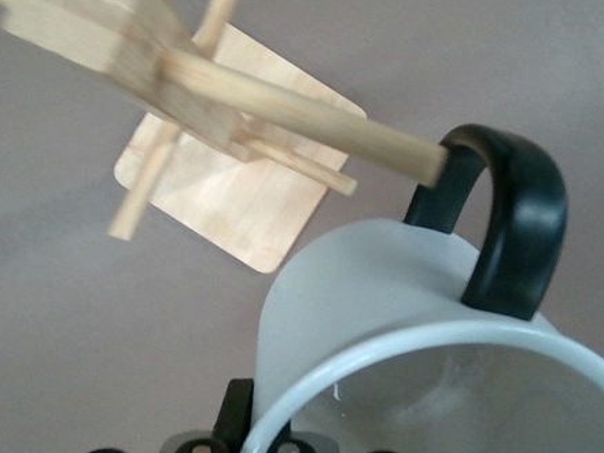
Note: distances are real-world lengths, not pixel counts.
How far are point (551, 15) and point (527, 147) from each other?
406mm

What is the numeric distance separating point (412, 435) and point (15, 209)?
0.402 m

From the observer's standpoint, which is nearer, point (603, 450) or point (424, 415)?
point (603, 450)

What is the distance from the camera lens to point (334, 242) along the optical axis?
176 mm

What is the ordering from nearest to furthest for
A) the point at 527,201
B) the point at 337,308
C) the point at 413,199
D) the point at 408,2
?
1. the point at 527,201
2. the point at 337,308
3. the point at 413,199
4. the point at 408,2

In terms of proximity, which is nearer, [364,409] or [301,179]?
[364,409]

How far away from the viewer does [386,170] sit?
0.459 metres

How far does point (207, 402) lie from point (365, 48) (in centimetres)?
33.7

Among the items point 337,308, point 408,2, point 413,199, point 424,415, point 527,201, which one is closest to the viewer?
point 527,201

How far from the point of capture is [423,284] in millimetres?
130

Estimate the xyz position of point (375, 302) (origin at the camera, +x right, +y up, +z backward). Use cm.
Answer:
(1.7, -1.8, -12.4)

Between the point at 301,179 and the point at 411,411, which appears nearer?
the point at 411,411

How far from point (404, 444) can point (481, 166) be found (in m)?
0.109

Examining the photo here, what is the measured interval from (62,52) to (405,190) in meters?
0.375

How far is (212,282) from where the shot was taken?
46.3 cm

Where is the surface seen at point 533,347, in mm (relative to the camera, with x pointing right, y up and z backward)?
(47, -25, -109)

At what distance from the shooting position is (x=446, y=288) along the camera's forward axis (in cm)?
12.6

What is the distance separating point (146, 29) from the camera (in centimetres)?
12.3

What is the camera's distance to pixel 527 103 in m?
0.456

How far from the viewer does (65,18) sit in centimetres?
10.9

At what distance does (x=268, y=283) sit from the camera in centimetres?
46.3

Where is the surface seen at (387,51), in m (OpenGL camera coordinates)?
(0.073, 0.149, -0.453)

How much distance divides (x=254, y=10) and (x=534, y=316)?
0.399 metres
